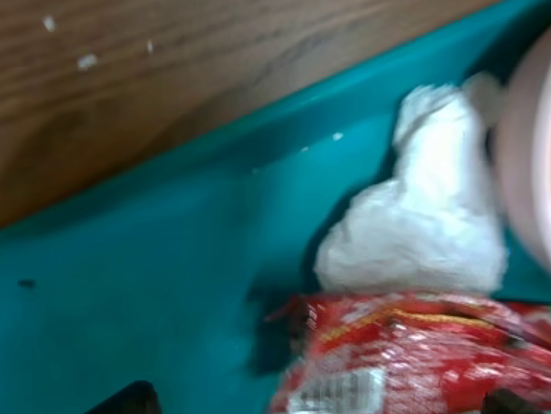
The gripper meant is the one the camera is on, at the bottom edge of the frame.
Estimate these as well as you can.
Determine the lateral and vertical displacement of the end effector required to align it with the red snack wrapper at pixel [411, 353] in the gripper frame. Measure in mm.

Right 27 mm, then down 23 mm

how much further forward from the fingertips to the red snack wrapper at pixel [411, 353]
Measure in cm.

Around 4.4 cm

